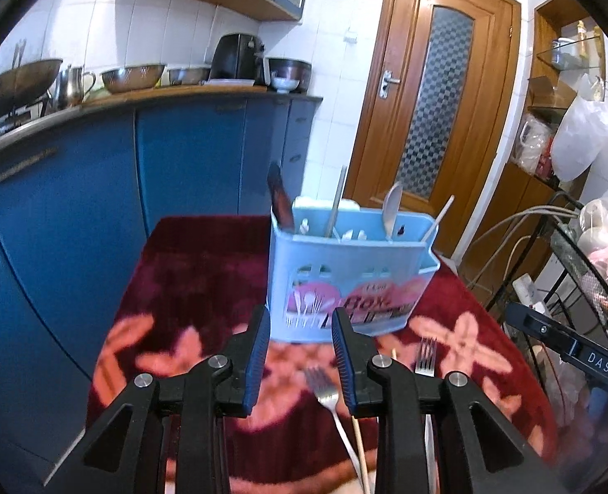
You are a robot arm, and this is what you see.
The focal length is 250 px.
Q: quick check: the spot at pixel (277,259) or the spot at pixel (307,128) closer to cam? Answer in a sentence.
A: It looks like the spot at pixel (277,259) is nearer.
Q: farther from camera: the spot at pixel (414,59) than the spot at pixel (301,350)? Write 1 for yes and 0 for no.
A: 1
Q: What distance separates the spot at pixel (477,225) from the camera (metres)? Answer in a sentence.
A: Its depth is about 1.32 m.
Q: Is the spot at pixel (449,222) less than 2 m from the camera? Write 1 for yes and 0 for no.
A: 1
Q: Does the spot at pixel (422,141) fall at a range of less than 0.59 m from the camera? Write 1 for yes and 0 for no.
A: 0
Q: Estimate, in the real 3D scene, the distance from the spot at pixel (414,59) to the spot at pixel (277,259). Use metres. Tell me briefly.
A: Estimated: 1.55 m.
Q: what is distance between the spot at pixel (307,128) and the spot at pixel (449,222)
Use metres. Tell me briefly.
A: About 1.10 m.
